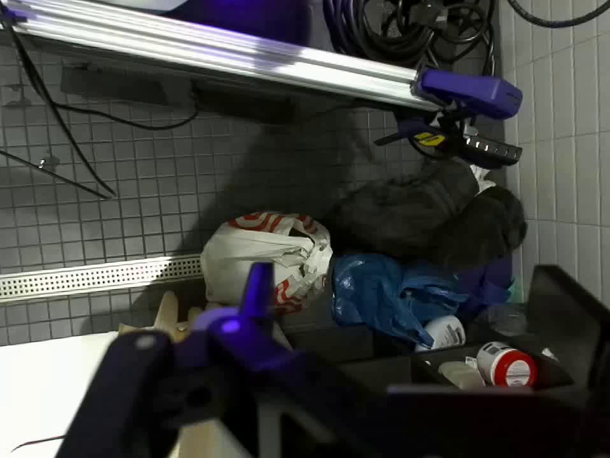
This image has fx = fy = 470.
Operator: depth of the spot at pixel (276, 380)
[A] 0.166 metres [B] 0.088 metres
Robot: B
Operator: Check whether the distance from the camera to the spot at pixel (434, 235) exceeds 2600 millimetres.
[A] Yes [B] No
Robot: B
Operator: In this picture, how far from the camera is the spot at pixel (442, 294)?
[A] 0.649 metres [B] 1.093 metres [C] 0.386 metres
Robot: B
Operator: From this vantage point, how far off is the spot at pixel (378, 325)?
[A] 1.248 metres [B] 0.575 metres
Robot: A
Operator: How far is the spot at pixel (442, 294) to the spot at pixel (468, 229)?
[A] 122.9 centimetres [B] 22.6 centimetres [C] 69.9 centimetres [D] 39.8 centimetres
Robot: D
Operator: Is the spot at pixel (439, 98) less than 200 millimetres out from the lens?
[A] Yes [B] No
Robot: B
